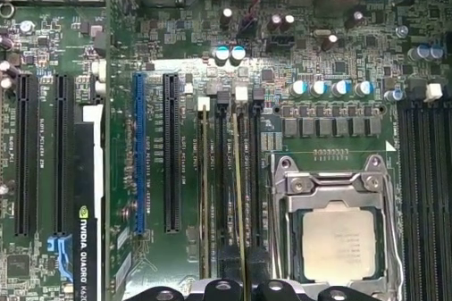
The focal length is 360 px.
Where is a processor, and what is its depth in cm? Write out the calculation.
Pixel: (338, 243)
Endpoints: (301, 244), (375, 244)
Size in pixels = 375 − 301 = 74 px
Physical size ≈ 4.4 cm
Depth = focal length × physical size ÷ size in pixels = 360 × 4.4 ÷ 74 = 21.4 cm
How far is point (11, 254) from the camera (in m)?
0.197
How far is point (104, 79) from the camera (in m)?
0.138
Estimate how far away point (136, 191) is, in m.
0.191
